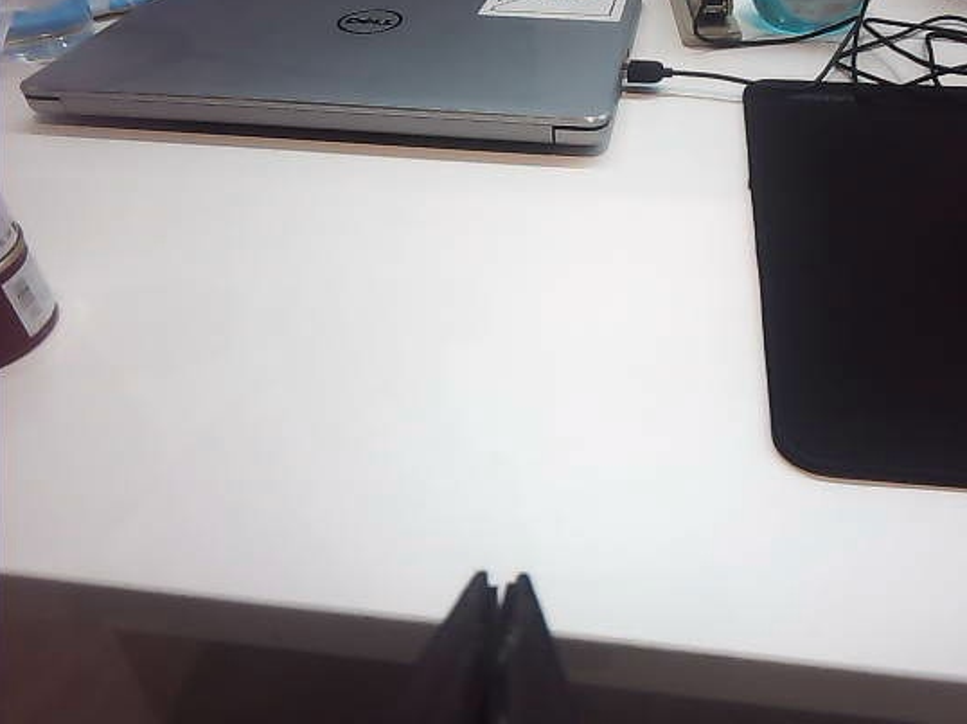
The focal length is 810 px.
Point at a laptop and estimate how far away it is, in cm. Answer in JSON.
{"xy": [511, 54], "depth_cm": 46.8}
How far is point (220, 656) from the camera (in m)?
0.238
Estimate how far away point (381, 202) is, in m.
0.387
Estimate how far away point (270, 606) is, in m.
0.227
